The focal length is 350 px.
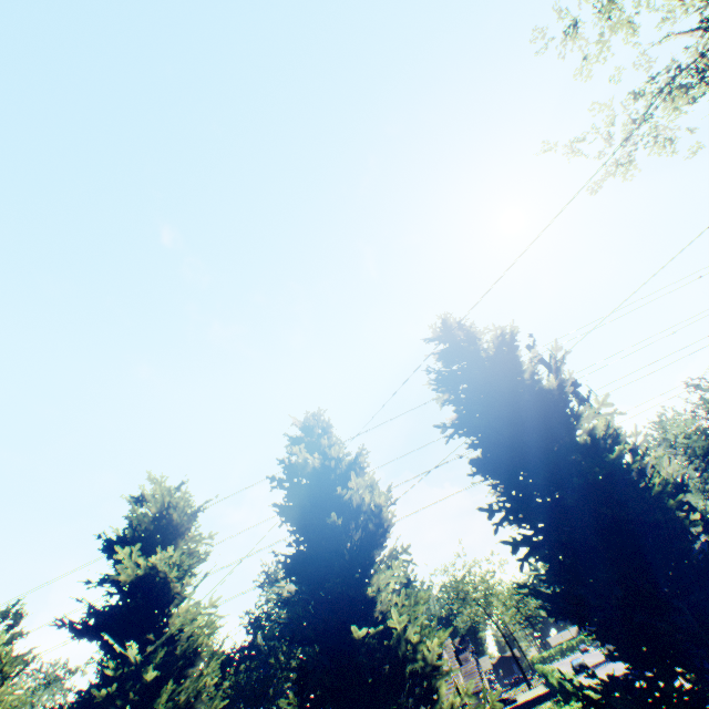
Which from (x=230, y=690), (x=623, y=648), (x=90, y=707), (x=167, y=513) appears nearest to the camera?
(x=623, y=648)

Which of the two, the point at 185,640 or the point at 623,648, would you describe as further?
the point at 185,640

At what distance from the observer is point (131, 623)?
28.6ft

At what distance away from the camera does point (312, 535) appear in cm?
800

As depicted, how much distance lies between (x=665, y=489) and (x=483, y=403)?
3.44 metres

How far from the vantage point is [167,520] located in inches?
419

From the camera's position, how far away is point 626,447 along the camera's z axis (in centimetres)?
854

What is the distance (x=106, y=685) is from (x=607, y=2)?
2632cm

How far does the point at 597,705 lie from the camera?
17.8 feet

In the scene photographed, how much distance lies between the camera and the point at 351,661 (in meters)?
6.33

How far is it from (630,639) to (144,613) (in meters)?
11.0

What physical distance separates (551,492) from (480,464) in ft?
5.30

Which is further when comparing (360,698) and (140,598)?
(140,598)

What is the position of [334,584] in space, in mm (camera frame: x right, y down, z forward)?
(-409, 4592, 7082)

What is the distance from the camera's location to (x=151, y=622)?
30.6ft

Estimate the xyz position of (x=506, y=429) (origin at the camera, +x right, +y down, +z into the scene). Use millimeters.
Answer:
(3676, 1805, 8555)

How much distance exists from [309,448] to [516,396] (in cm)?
616

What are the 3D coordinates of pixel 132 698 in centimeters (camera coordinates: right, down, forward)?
(-459, 711, 732)

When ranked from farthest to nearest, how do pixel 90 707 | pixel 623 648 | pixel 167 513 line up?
1. pixel 167 513
2. pixel 90 707
3. pixel 623 648

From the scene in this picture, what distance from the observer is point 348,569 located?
8016mm

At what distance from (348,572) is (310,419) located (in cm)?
449

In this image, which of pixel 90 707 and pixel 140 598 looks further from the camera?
pixel 140 598

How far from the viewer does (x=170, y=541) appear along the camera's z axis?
422 inches
